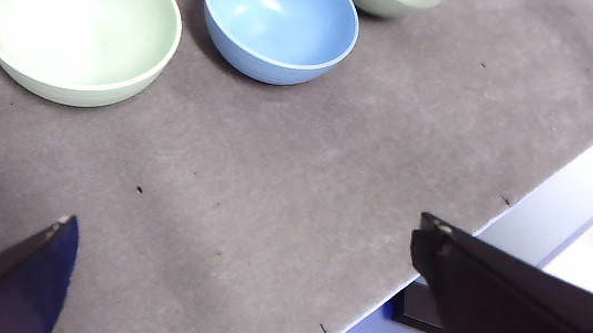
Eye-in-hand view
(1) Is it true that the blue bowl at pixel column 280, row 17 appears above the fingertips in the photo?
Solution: Yes.
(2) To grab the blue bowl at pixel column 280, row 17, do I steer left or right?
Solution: Confirmed: right.
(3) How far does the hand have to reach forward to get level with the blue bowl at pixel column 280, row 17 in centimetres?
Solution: Approximately 36.8 centimeters.
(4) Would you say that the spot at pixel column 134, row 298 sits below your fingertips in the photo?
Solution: Yes.
